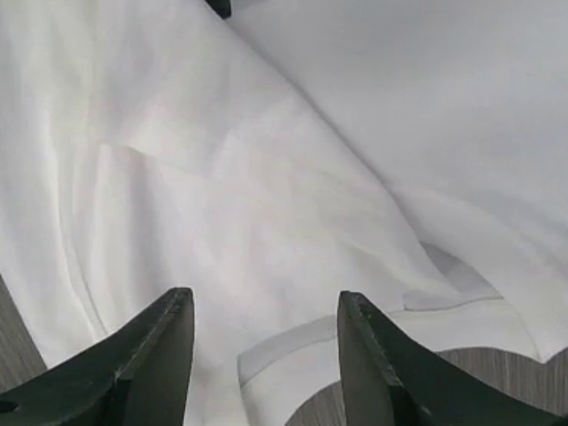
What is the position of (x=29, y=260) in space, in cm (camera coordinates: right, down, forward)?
(-10.6, 2.0, 24.5)

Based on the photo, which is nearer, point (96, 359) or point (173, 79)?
point (96, 359)

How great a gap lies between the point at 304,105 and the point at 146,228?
0.082 meters

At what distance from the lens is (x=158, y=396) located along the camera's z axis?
0.334ft

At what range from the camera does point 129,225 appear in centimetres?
24.1

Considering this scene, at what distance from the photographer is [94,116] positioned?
218mm

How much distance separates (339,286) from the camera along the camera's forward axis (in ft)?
0.889

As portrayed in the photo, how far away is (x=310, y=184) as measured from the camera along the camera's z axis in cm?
24.6

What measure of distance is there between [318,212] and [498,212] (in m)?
0.082

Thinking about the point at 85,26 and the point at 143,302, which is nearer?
the point at 85,26

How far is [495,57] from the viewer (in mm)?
233

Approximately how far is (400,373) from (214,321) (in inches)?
7.66

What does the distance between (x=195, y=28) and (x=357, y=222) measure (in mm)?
105

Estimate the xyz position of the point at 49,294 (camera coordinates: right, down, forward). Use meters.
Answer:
(-0.099, 0.034, 0.248)

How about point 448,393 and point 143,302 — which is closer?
point 448,393

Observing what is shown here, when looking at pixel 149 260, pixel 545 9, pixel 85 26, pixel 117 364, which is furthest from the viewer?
pixel 149 260

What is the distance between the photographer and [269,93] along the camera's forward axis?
0.743 ft

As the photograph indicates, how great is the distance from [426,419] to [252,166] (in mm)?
180

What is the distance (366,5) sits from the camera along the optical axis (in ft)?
0.721

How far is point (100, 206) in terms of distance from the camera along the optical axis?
235 millimetres

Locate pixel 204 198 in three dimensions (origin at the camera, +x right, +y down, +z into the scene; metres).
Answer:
(-0.033, -0.006, 0.244)

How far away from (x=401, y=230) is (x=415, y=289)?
0.035 m

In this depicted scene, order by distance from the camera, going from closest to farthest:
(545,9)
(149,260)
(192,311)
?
1. (192,311)
2. (545,9)
3. (149,260)
